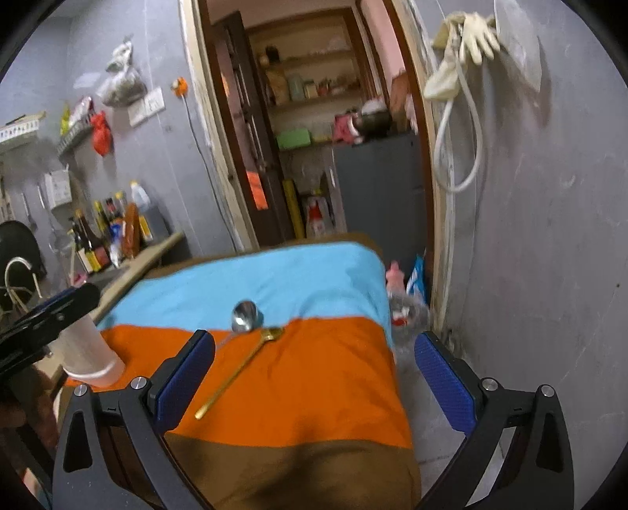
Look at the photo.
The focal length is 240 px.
- Depth reading at the surface at (176, 324)? I need it in centimeters. Roughly is fine.
= 31
- Is the surface at (452, 165) or is the surface at (306, 210) the farther one from the camera?
= surface at (306, 210)
- Looking at this photo, what's the depth of the surface at (250, 155)? I need it in centimeters. Roughly is fine.
= 143
- I need to know which of the surface at (336, 114) and the surface at (439, 76) is farther from the camera.
= surface at (336, 114)
- Say the depth of the surface at (261, 443). I need it in centimeters. Roughly is fine.
= 15
- Judging from the image, how far is the surface at (306, 210) from the surface at (261, 443)? I need it in centimeters. Roughly is fine.
= 185
